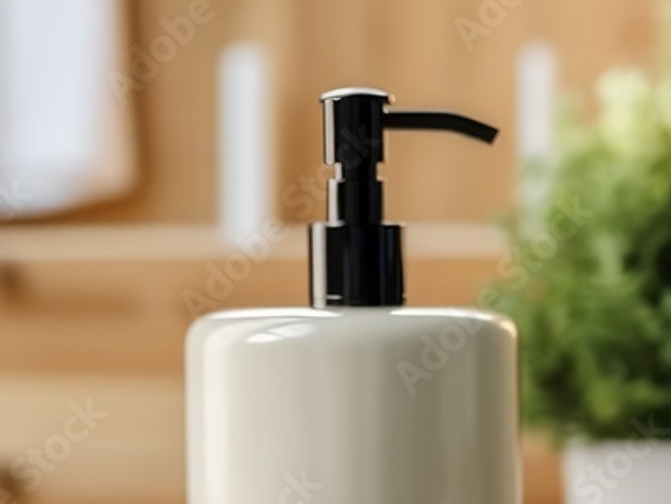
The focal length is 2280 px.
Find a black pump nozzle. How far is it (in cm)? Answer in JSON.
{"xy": [360, 198], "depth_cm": 61.3}
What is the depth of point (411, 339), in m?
0.59
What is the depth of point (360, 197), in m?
0.61
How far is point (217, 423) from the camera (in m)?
0.61
